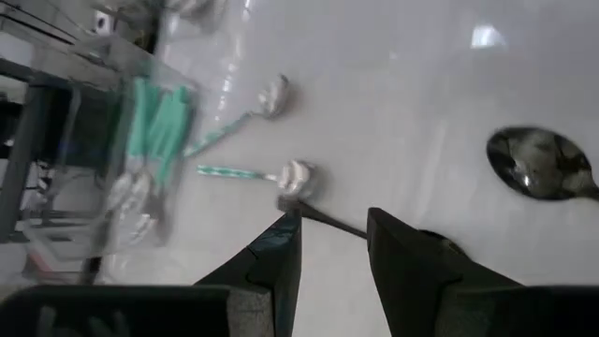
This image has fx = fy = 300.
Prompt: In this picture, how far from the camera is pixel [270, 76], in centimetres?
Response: Looks like 33.4 centimetres.

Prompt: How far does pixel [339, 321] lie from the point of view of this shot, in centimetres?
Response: That's 24.3 centimetres.

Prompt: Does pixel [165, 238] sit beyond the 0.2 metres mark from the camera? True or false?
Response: True.

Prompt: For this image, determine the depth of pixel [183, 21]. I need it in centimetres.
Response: The camera is 45.1 centimetres from pixel [183, 21].

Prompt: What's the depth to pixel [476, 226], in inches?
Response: Approximately 7.9 inches.

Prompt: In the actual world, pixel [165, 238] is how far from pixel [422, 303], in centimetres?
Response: Close to 39.0 centimetres.

